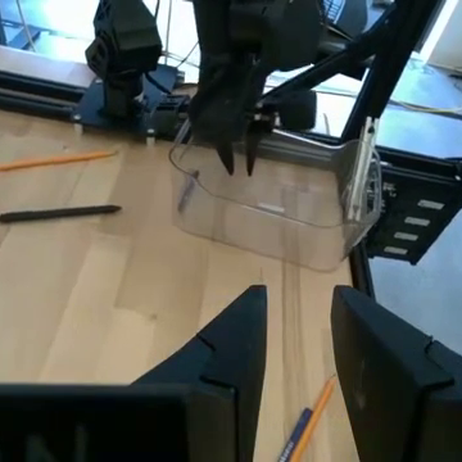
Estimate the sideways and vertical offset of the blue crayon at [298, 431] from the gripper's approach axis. Right: 2.3 cm, down: 26.4 cm
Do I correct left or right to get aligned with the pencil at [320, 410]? Right
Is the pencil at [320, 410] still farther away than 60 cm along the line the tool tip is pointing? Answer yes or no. No
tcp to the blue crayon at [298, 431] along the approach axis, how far About 21.8 cm
